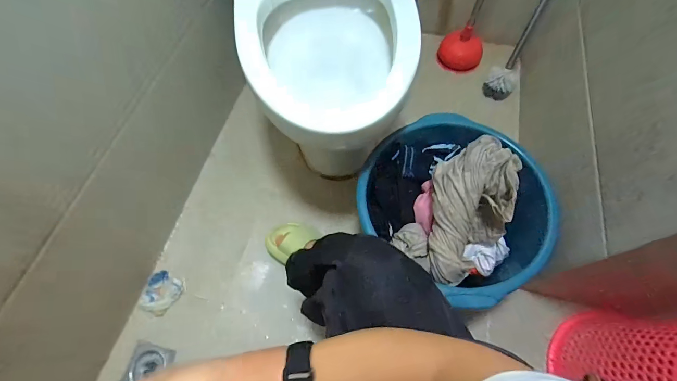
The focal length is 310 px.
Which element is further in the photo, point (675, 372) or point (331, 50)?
point (331, 50)

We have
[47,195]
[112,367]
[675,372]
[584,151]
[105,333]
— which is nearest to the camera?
[675,372]

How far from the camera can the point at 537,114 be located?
0.807 m

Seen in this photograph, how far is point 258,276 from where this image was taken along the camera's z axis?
2.476ft

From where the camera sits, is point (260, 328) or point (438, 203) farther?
point (260, 328)

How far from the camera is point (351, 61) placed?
0.752 m

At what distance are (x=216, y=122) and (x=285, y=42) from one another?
17.03 inches

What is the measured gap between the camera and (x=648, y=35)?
0.490 meters

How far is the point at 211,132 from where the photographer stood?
1025mm

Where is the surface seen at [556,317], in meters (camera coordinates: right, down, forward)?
(0.480, 0.279, 0.685)

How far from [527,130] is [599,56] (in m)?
0.276

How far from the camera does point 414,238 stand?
58.7cm

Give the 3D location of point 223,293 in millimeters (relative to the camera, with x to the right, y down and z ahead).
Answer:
(-273, 245, 742)

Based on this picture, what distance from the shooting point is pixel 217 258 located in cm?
77.2

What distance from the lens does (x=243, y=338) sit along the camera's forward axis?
0.698 metres

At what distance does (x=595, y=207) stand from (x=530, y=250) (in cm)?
12.4

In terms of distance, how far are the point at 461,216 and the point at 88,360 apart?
890 mm

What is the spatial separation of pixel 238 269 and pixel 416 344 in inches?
23.61

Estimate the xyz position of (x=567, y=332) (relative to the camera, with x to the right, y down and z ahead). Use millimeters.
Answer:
(480, 298, 654)

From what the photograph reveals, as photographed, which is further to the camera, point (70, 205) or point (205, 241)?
point (205, 241)

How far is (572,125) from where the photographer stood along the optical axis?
647mm

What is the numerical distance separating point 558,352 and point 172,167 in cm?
108.6

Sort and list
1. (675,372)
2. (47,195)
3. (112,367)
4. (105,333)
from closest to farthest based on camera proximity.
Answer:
(675,372), (47,195), (112,367), (105,333)
